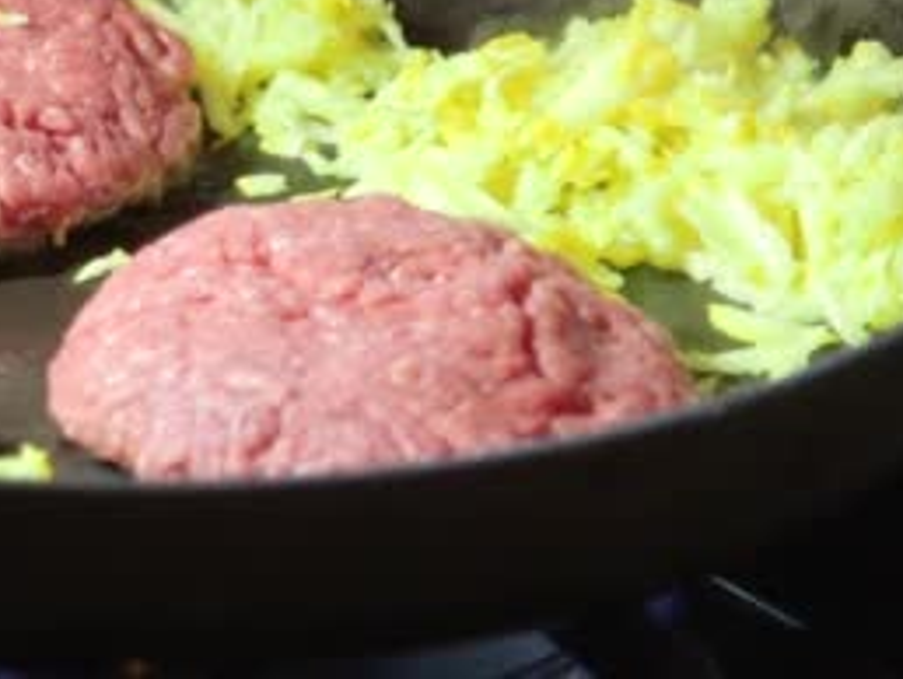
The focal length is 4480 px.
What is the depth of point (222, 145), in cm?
80.2
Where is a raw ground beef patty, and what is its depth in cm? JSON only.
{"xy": [344, 344], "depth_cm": 69.0}
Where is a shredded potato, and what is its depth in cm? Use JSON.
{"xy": [617, 145], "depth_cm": 76.4}
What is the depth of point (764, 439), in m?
0.62
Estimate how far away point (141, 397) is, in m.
0.69
